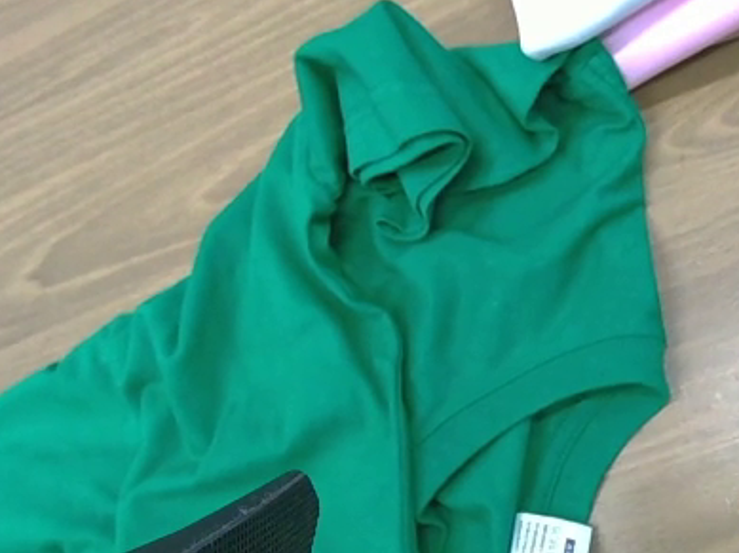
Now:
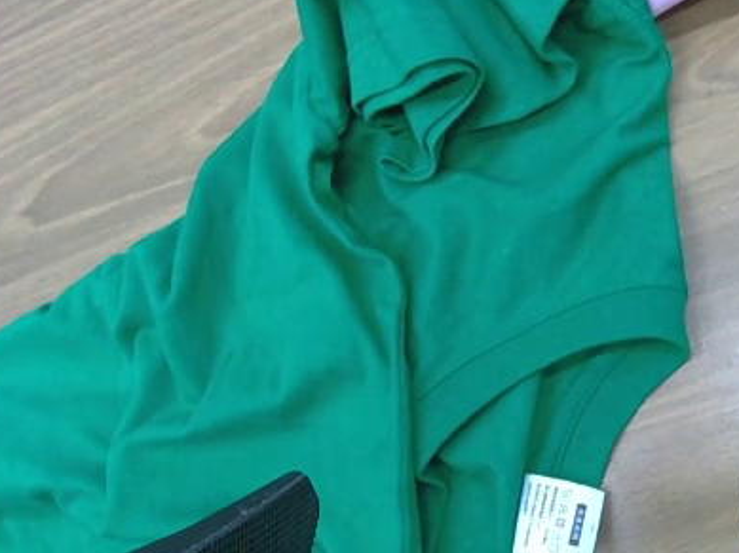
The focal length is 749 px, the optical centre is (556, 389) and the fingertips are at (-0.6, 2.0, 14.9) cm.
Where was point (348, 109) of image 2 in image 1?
[345, 175]
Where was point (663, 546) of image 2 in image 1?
out of view
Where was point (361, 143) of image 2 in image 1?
[357, 205]
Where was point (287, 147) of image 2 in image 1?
[287, 210]
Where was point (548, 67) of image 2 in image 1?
[531, 136]
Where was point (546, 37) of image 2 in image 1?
[529, 109]
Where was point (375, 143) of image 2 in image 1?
[370, 205]
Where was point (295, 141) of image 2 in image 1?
[294, 205]
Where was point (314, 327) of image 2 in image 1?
[315, 378]
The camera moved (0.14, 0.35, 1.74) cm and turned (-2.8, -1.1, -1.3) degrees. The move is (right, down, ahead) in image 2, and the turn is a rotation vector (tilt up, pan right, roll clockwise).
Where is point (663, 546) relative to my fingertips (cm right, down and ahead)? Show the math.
In image 1: out of view, so can't triangulate
Depth by eye ≈ 27.2 cm
Right of the camera = (x − centre x) × depth ÷ focal length = (663 − 556) × 27.2 ÷ 749 = 3.9 cm
Down from the camera = (y − centre y) × depth ÷ focal length = (546 − 389) × 27.2 ÷ 749 = 5.7 cm
From the fingertips = (right, down, depth) − fingertips = (3.9, 5.7, 27.2) − (-0.6, 2.0, 14.9) = (4.5, 3.7, 12.3) cm
Between the fingers? no
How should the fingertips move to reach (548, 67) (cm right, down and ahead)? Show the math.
In image 1: (531, 136)
Lens distortion: small
With the camera's turn undone = (531, 136) rotated by (2.8, 1.1, 1.3) degrees = (551, 94)
Parallax in y = 94 − 67 = 27 px
Pixels from centre = 94 − 389 = -295 px
Depth = (focal length × move down − pixels from centre × move ahead) ÷ parallax = (749 × 0.35 − (-295) × 1.74) ÷ 27 = (262.15 − (-513.3)) ÷ 27 = 775.45 ÷ 27 = 28.7 cm
Right of the camera = (x − centre x) × depth ÷ focal length = (548 − 556) × 28.7 ÷ 749 = -0.3 cm
Down from the camera = (y − centre y) × depth ÷ focal length = (67 − 389) × 28.7 ÷ 749 = -12.3 cm
From the fingertips = (right, down, depth) − fingertips = (-0.3, -12.3, 28.7) − (-0.6, 2.0, 14.9) = (0.3, -14.3, 13.8) cm
Between the fingers? no
